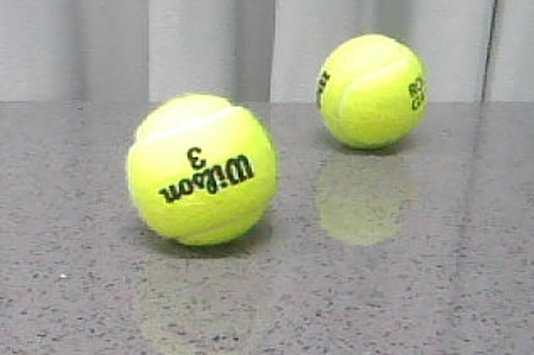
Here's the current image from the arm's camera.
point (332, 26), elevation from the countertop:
6 cm
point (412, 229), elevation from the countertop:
0 cm
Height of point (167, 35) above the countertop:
6 cm
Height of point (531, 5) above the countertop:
7 cm
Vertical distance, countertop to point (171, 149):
5 cm
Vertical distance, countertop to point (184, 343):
0 cm
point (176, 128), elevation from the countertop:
6 cm
